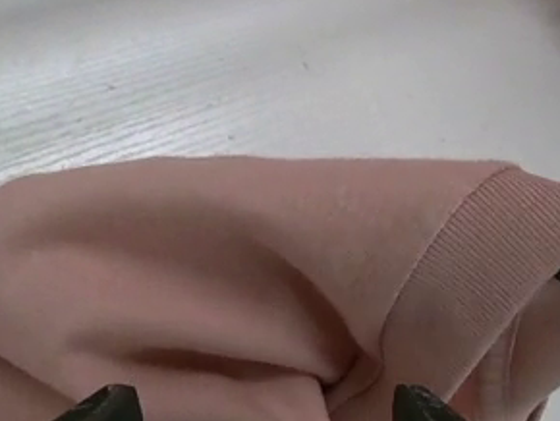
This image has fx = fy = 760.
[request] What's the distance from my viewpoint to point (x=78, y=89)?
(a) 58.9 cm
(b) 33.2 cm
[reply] (b)
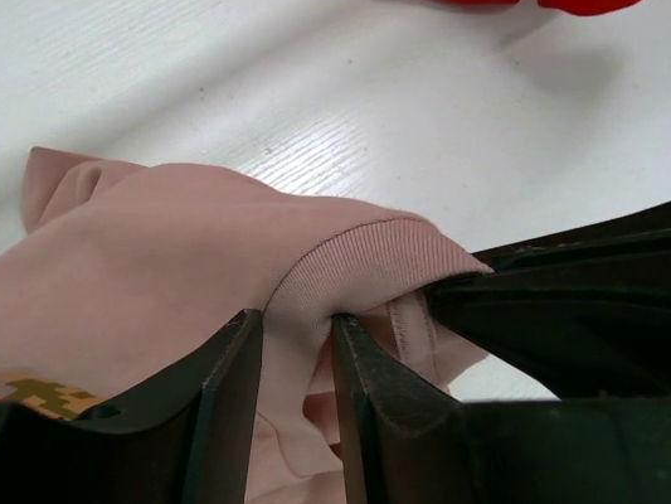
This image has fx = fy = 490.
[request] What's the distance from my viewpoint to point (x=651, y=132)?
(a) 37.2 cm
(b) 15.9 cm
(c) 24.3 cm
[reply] (a)
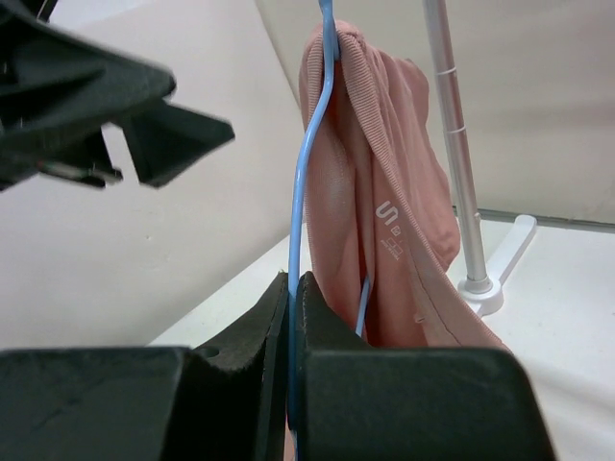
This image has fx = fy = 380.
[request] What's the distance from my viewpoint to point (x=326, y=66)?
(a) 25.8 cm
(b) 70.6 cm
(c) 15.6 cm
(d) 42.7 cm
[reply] (c)
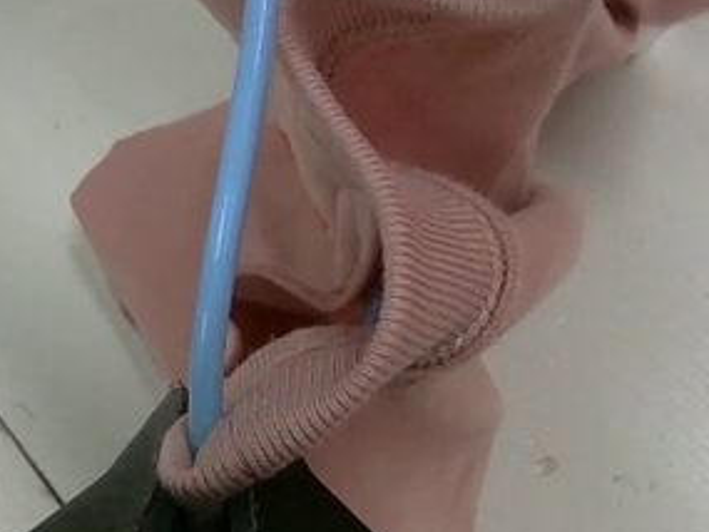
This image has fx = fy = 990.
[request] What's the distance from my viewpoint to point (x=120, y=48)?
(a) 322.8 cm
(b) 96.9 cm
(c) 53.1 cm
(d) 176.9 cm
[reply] (c)
